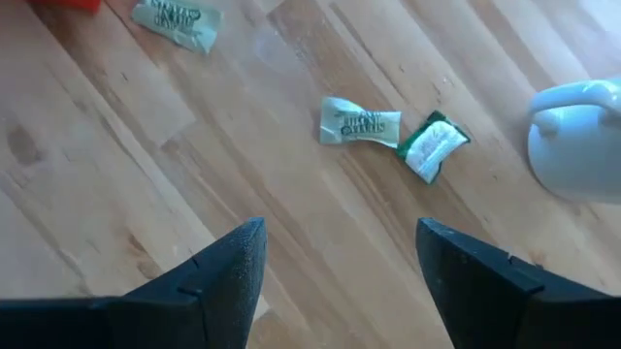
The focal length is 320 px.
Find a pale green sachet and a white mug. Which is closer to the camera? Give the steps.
Pale green sachet: at (350, 124), depth: about 23.4 cm
White mug: at (574, 135), depth: about 19.7 cm
Compare the depths: 19.7 < 23.4
Answer: white mug
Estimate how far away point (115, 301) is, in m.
0.037
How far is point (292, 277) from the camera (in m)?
0.234
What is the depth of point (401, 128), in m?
0.241
